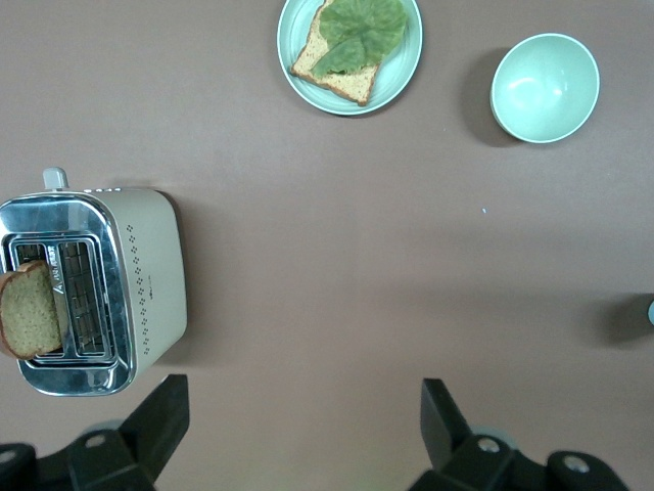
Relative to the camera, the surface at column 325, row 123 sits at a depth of 58 centimeters.
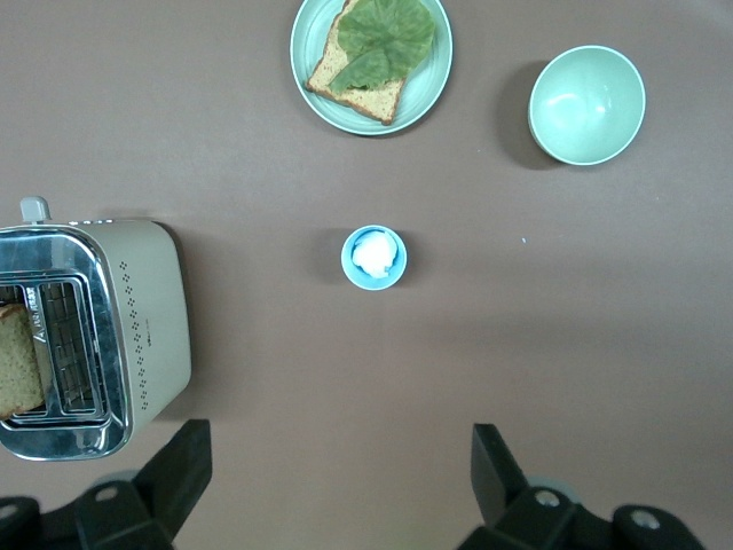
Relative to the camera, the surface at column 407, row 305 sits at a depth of 62 centimeters.
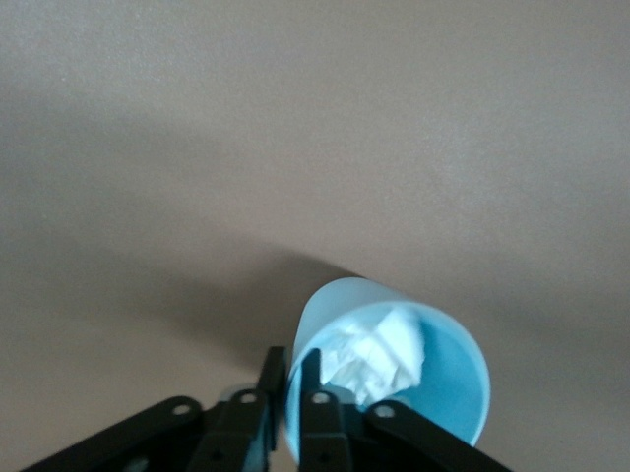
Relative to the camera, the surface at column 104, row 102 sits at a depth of 18 centimeters.
